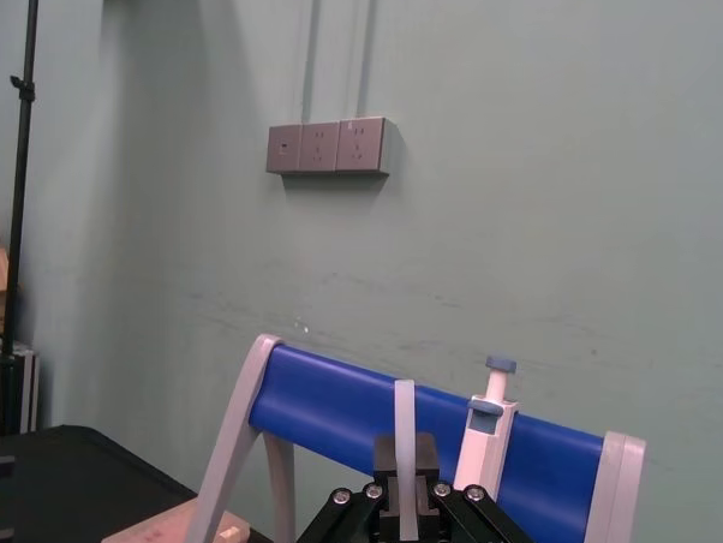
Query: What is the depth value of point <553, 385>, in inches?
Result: About 24.8 in.
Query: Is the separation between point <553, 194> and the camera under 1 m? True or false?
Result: True.
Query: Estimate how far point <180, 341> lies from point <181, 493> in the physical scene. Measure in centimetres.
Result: approx 52.9 cm
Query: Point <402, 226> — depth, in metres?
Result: Maybe 0.776 m.
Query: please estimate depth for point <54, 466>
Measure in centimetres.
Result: About 66.5 cm.
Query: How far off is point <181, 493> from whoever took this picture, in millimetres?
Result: It's 639 mm away.
